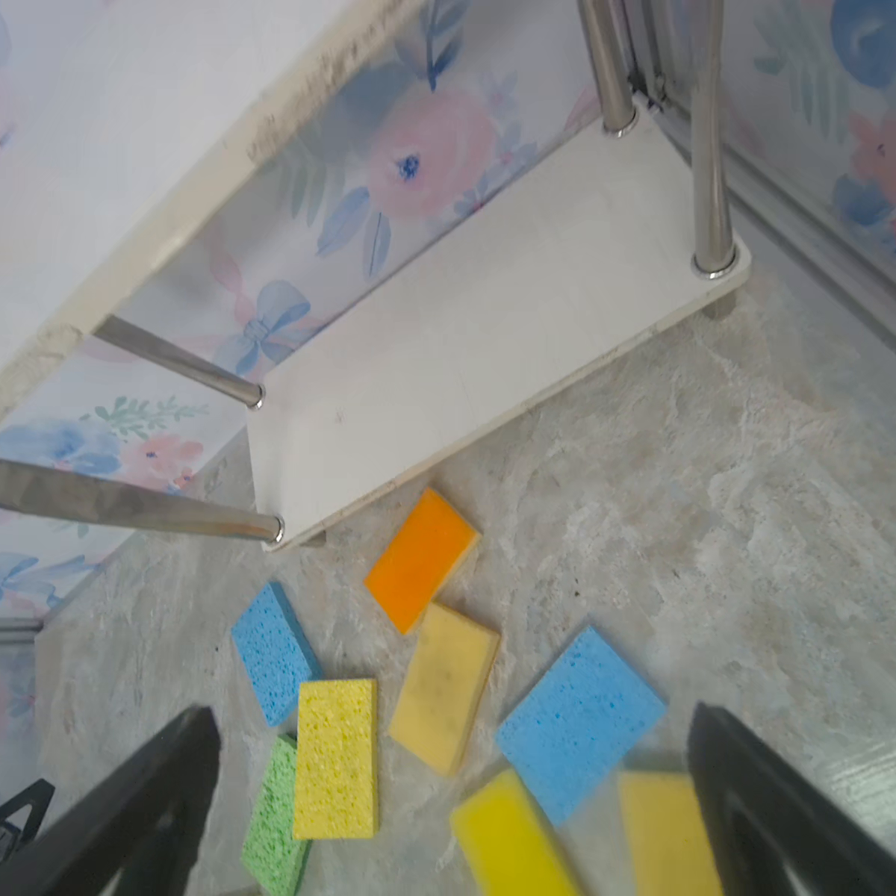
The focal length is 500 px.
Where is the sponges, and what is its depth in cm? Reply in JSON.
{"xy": [581, 722], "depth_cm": 38.2}
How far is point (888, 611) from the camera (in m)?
0.321
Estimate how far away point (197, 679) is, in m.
0.621
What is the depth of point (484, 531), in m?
0.478
